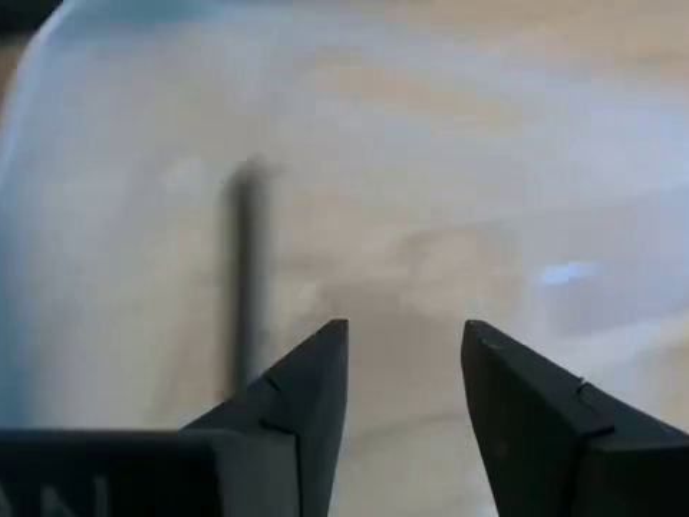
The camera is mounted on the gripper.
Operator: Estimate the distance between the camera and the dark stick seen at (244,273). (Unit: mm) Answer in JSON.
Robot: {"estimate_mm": 163}
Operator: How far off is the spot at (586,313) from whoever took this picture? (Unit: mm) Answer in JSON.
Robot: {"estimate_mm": 161}
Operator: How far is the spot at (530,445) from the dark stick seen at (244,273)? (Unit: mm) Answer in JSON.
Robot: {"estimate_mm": 115}
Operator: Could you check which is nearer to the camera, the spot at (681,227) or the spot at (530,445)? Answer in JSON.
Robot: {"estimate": "spot at (530,445)"}
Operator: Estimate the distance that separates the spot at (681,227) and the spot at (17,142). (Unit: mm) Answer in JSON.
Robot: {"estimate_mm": 240}
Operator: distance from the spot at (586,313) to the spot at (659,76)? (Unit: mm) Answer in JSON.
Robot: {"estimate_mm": 95}
